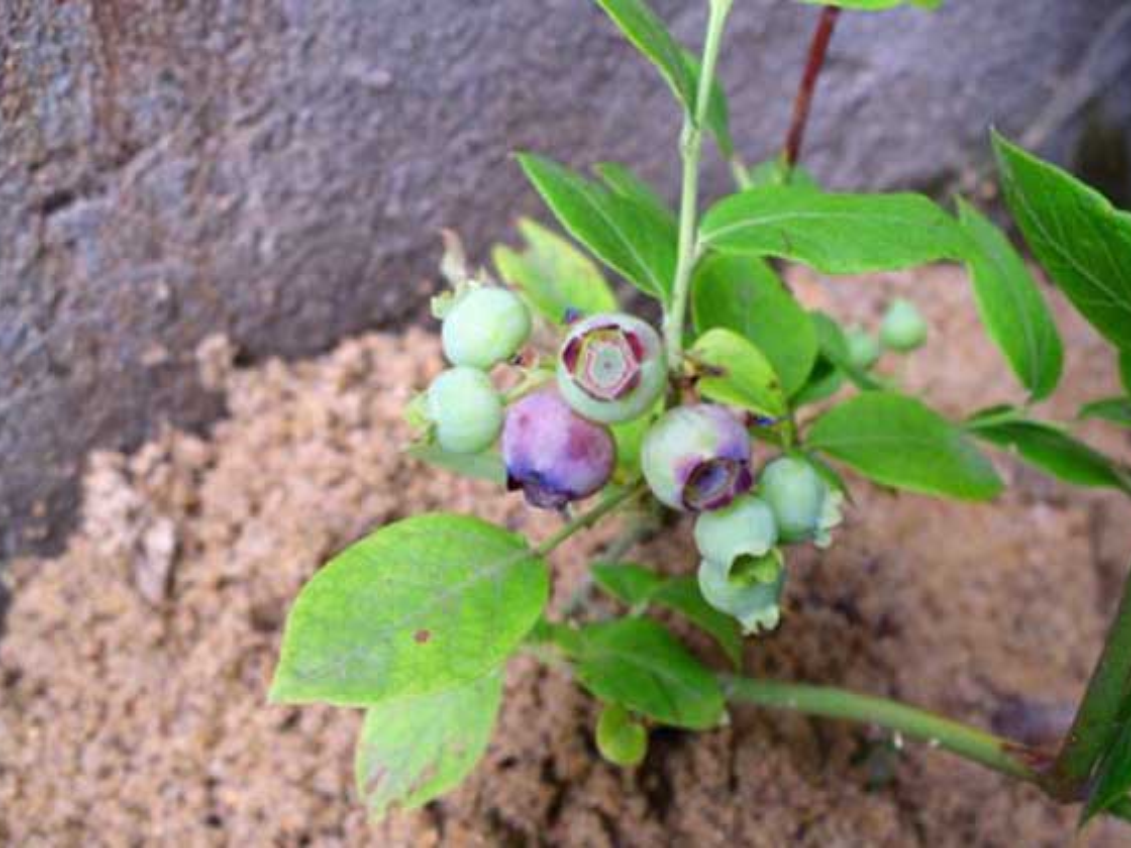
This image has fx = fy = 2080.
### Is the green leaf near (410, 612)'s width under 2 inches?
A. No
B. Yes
B

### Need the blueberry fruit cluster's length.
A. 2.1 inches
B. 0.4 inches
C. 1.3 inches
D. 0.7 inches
A

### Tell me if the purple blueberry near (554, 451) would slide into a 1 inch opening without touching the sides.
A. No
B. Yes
B

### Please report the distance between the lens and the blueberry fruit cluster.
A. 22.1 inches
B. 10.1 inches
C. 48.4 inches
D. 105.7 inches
B

